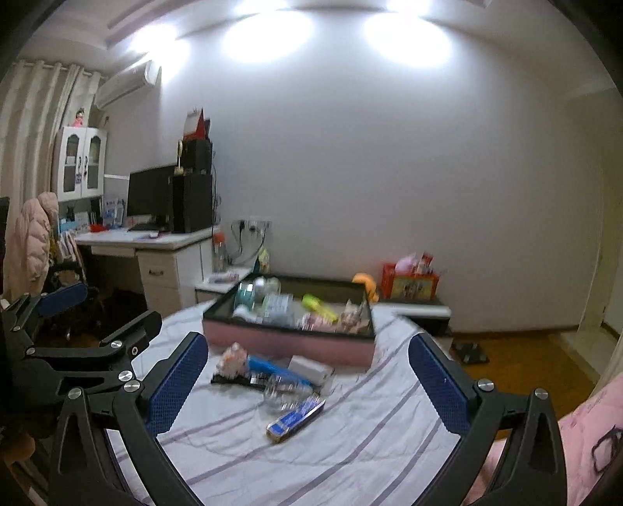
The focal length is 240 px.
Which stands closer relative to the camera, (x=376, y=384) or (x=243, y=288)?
(x=376, y=384)

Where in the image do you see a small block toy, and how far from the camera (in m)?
(233,358), 0.281 m

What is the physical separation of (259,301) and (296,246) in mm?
1033

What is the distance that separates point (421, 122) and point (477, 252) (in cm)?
95.8

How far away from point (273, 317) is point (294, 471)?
282mm

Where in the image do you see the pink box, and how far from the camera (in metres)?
(288, 345), 0.349 metres

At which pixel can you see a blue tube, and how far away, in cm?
[274,369], 30.5 cm

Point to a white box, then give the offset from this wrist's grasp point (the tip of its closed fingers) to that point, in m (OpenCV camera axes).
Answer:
(310, 368), offset (0.003, 0.097, 0.166)

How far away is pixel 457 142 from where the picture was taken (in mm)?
1190

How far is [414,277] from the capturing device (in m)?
1.265

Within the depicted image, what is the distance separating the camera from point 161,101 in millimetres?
1350

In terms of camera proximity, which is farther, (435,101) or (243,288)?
(435,101)

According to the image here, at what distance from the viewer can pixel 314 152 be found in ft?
4.436

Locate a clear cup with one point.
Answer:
[281, 391]

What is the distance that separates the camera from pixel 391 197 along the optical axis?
1365 millimetres

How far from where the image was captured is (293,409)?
252 millimetres

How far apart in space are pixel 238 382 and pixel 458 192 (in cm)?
160.3

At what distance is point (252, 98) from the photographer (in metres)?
1.291

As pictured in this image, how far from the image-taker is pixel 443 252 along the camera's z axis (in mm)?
1405

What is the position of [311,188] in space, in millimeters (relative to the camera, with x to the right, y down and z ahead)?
(29, -480, 1417)

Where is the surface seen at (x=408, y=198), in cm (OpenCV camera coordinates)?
(62.7, -42.1, 135.1)

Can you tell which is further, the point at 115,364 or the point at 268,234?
the point at 268,234
